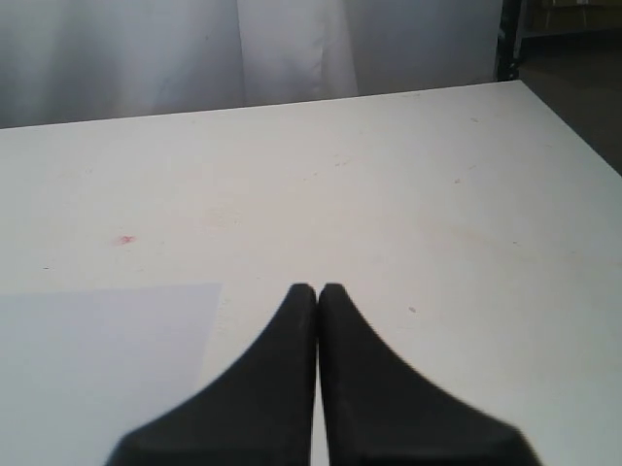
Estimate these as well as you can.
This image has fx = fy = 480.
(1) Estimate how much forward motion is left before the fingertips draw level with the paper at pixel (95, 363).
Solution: about 17.3 centimeters
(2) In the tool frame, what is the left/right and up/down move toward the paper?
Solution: left: 14.5 centimeters / down: 13.8 centimeters
